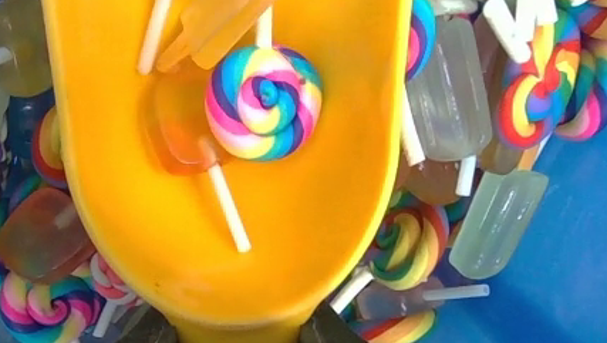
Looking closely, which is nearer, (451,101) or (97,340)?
(451,101)

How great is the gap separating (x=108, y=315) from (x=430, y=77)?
0.319 feet

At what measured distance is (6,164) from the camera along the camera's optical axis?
13.8cm

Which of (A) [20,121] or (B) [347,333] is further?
(A) [20,121]

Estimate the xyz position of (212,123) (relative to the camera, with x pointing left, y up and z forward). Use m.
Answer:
(0.019, 0.010, 0.124)

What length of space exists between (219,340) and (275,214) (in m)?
0.030

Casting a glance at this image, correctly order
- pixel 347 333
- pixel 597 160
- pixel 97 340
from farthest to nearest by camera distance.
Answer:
pixel 97 340 → pixel 597 160 → pixel 347 333

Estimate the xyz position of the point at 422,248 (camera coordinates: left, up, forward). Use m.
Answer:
(-0.027, -0.018, 0.143)

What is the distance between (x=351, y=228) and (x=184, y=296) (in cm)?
3.5

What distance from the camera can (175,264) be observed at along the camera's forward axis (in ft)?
0.388

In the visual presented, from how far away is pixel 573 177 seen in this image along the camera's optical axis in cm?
13.5

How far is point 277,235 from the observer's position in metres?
0.126

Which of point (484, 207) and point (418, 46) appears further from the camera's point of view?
point (484, 207)

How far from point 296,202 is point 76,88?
0.159 feet

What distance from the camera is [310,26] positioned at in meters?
0.127

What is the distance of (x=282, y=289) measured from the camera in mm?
116

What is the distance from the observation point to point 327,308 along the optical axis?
0.399 feet

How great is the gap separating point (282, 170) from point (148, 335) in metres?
0.045

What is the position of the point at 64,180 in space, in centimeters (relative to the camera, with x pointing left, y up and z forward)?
(5.6, -0.2, 14.0)

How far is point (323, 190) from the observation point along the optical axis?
127 mm

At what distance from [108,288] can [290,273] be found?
0.184ft

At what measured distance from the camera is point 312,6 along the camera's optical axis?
12.5 centimetres

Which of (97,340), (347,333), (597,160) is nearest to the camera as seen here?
(347,333)
